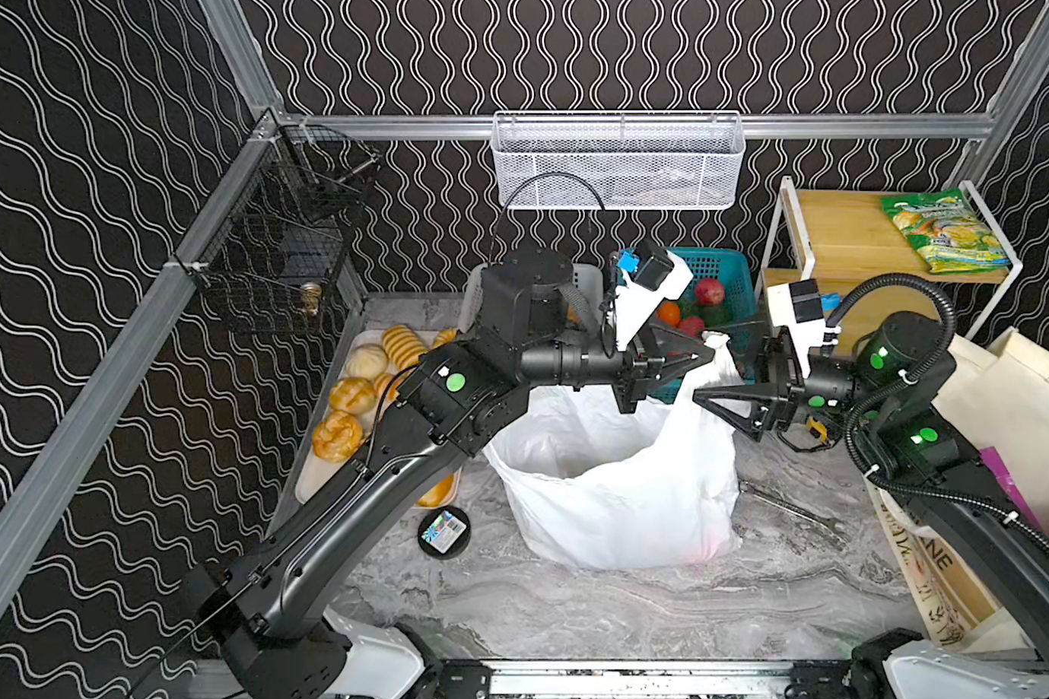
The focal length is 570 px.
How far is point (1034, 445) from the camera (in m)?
0.792
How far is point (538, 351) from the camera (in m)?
0.493
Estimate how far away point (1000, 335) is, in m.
0.798
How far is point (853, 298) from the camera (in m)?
0.500
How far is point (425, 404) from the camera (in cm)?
44.4
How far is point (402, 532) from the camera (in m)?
0.902
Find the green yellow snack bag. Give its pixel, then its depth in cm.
(950, 237), 80.0 cm
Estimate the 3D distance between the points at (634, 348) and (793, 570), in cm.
56.8
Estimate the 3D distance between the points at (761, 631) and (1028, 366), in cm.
52.6
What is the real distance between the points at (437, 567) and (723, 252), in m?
0.797
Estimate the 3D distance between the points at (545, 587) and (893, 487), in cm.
52.6
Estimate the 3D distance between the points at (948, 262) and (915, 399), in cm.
36.7
